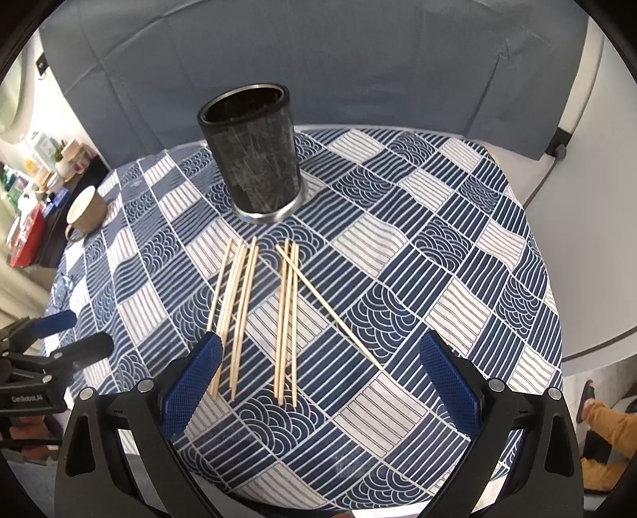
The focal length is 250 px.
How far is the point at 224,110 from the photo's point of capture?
0.248 m

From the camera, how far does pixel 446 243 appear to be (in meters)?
0.305

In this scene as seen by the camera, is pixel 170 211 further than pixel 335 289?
Yes

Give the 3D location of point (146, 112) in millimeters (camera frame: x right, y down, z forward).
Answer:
(-380, -337, 361)

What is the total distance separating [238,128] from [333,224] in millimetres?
177

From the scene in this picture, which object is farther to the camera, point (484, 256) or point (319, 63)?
point (319, 63)

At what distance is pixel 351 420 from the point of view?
0.216 metres

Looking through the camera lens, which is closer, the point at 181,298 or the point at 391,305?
the point at 391,305

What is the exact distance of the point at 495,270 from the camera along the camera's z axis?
27.8cm

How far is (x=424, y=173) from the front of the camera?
0.368 meters

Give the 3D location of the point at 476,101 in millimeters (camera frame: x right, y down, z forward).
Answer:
(313, -323, 324)

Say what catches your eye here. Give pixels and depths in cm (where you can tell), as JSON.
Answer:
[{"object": "grey-blue cloth backdrop", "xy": [318, 60], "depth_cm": 30.6}, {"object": "tall black cylindrical holder", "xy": [254, 159], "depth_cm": 24.2}, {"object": "beige mug", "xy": [87, 209]}]

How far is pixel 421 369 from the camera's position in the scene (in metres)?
0.235

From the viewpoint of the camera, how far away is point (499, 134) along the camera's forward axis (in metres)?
0.373

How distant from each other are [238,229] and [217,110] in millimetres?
171

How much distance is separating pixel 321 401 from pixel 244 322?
0.410ft

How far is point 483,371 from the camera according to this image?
0.223m

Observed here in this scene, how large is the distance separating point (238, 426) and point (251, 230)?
0.256 meters
